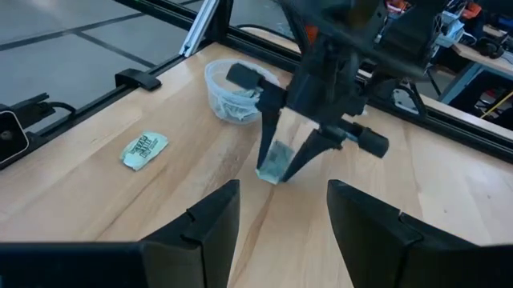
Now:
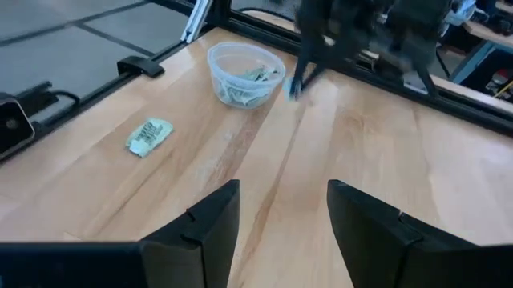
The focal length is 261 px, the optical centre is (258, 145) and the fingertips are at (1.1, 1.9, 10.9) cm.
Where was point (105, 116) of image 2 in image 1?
[100, 128]
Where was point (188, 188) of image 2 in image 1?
[182, 202]
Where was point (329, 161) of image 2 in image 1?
[321, 177]
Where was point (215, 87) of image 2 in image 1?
[211, 102]
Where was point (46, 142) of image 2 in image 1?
[40, 154]
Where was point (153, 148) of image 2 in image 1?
[147, 162]
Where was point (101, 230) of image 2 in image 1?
[95, 238]
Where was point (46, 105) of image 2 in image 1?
[42, 116]
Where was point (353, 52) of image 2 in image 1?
[347, 72]
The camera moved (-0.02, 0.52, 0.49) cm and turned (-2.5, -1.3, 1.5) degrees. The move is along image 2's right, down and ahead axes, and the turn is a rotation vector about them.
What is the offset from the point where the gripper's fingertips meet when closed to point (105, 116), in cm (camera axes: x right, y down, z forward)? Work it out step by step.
Same point in image 1: (100, 128)
Lens distortion: small
With the camera's turn undone = (100, 128) rotated by (2.5, 1.3, -1.5) degrees = (107, 121)
Shift in y = 121 - 116 = 5 px, too small to triangulate
Depth ~ 28.9 cm
Right of the camera ~ -17.1 cm
Down from the camera ~ -3.2 cm
From the fingertips = (right, down, depth) - fingertips = (-17.1, -3.2, 28.9) - (1.1, 1.9, 10.9) = (-18.2, -5.1, 18.0) cm
Between the fingers? no
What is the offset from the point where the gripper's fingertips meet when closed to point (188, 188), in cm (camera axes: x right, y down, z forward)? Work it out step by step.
Same point in image 1: (182, 202)
Lens distortion: small
With the camera's turn undone = (182, 202) rotated by (2.5, 1.3, -1.5) degrees = (190, 192)
Shift in y = 192 - 188 = 4 px, too small to triangulate
Depth ~ 24.9 cm
Right of the camera = (x - centre x) * depth / focal length = (188 - 258) * 24.9 / 261 = -6.7 cm
Down from the camera = (y - centre y) * depth / focal length = (188 - 145) * 24.9 / 261 = 4.1 cm
From the fingertips = (right, down, depth) - fingertips = (-6.7, 4.1, 24.9) - (1.1, 1.9, 10.9) = (-7.8, 2.2, 14.0) cm
Between the fingers? no
